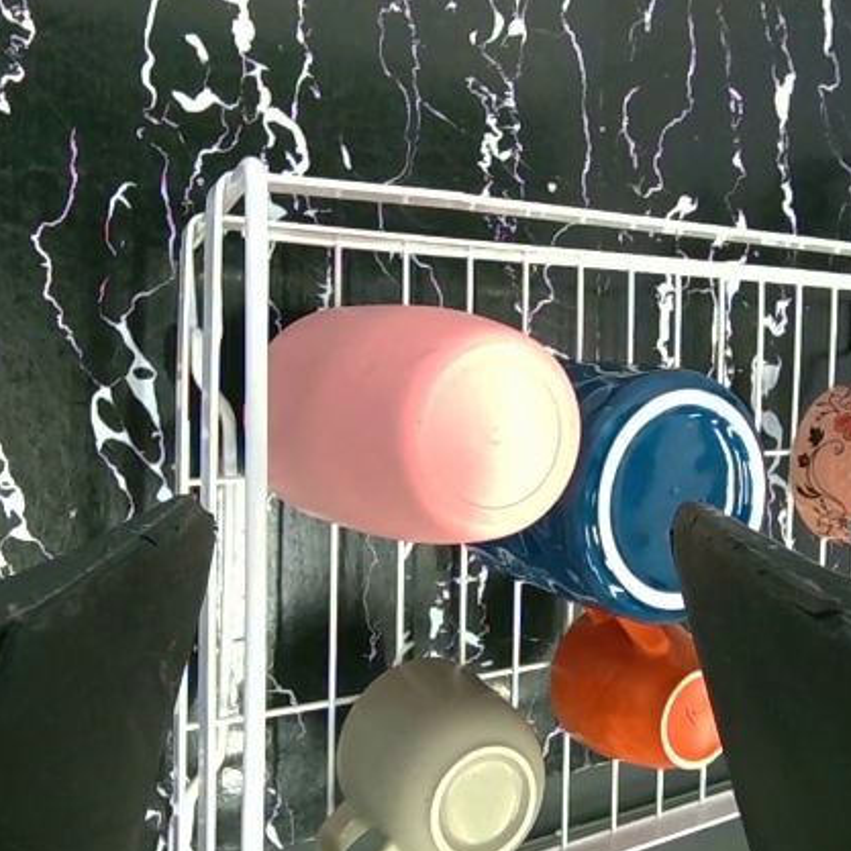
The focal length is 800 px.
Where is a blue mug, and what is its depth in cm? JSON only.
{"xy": [668, 439], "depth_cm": 25.0}
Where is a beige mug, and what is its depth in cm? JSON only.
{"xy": [437, 760], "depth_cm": 25.6}
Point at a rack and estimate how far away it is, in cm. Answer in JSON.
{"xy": [776, 313], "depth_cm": 44.7}
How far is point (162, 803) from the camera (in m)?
0.309
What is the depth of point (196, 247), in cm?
30.6
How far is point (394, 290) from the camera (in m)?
0.344
